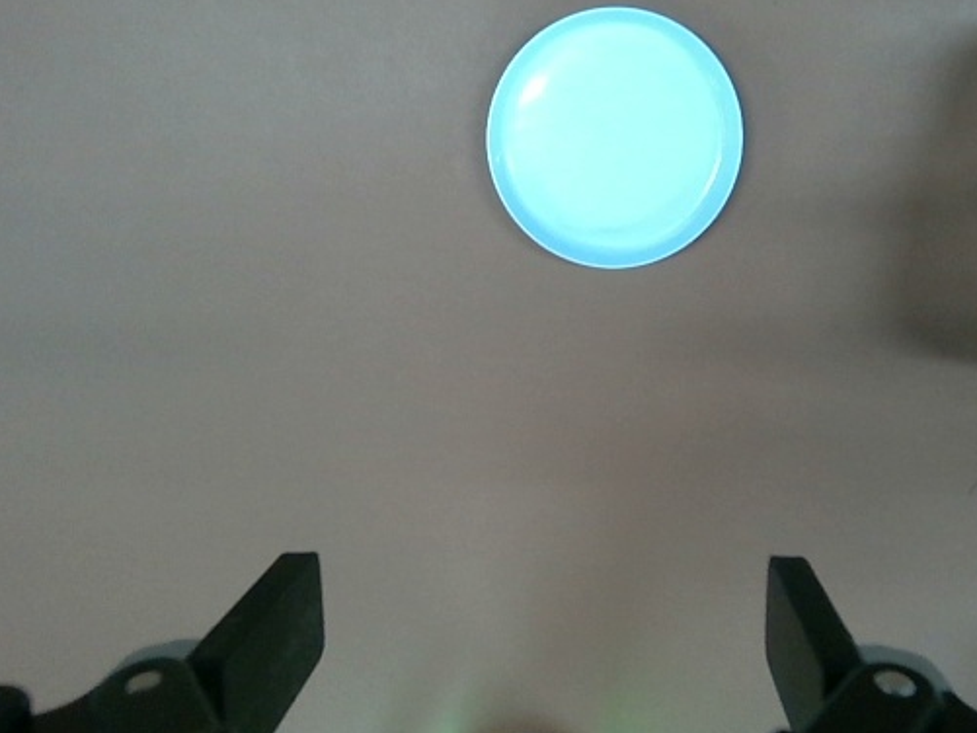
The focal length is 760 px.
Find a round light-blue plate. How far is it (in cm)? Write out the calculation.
Pixel: (613, 139)
Opposite edges: (615, 8), (615, 268)
Apparent size = 268 − 8 = 260 px
Real size ≈ 18.5 cm
Depth = focal length × real size ÷ apparent size = 760 × 18.5 ÷ 260 = 54.1 cm
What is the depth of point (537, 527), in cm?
64.8
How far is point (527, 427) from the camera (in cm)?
62.5
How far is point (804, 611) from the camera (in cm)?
12.6
